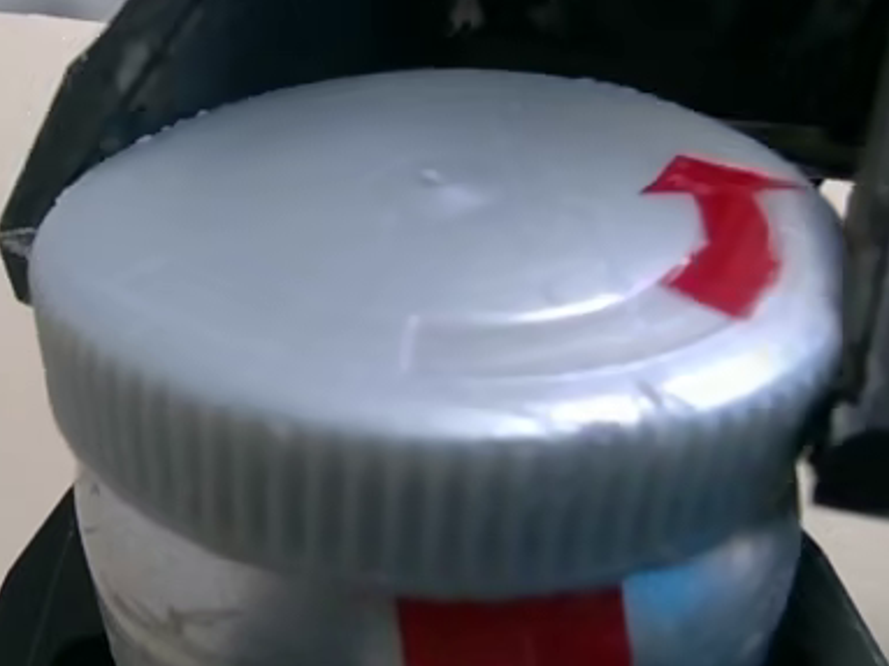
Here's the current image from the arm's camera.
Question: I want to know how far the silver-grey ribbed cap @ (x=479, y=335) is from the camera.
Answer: 5.8 cm

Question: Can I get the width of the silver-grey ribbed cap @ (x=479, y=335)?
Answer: 5.6 cm

